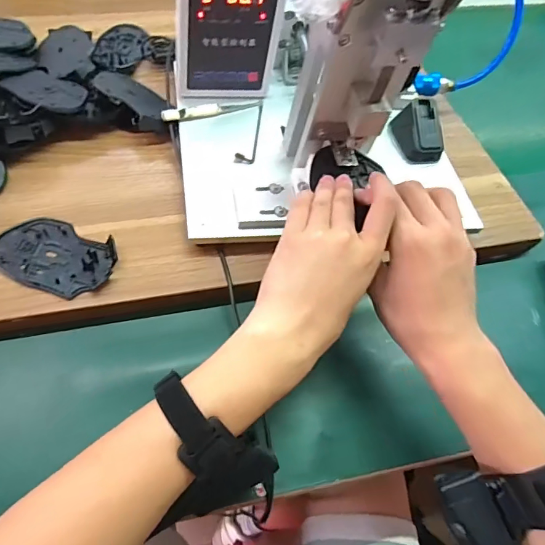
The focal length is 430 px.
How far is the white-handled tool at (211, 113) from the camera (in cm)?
49.3
